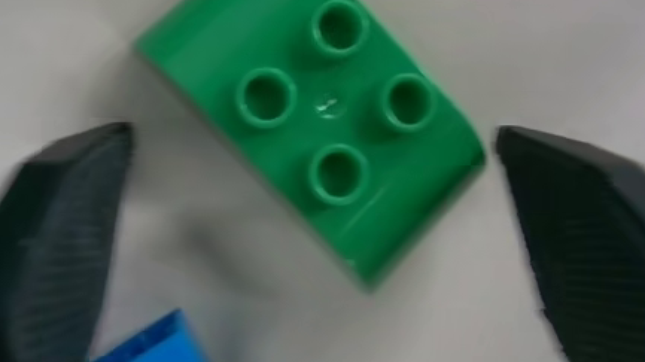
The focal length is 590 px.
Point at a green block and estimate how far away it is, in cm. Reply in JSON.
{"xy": [318, 102], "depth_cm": 9.8}
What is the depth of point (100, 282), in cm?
8.5
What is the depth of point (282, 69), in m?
0.098
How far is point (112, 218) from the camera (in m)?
0.092
